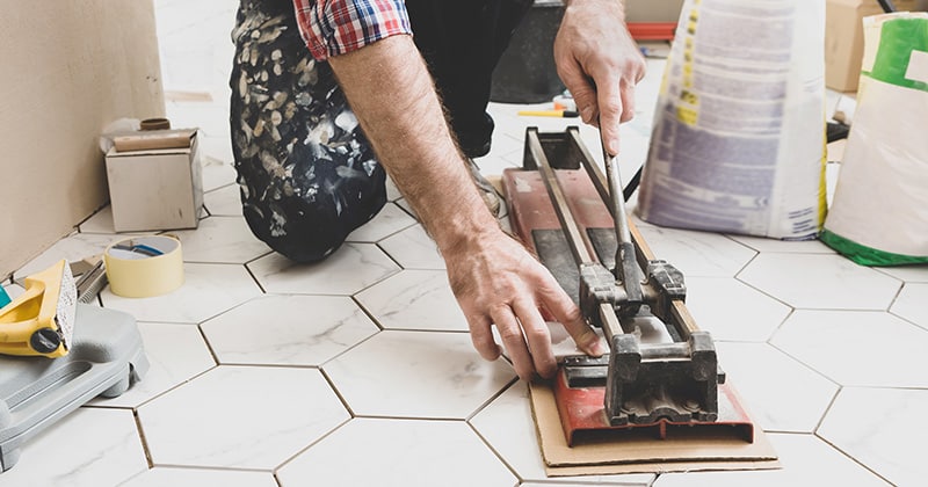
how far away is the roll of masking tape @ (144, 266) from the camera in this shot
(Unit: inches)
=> roughly 64.3 in
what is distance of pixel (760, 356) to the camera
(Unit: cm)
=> roughly 154.0 cm
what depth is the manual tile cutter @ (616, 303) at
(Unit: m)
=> roughly 1.440 m
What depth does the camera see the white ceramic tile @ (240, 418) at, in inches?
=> roughly 55.4 in
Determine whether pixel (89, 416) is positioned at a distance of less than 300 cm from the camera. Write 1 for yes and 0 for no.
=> 1
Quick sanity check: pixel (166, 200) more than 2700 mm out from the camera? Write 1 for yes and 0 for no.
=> 0
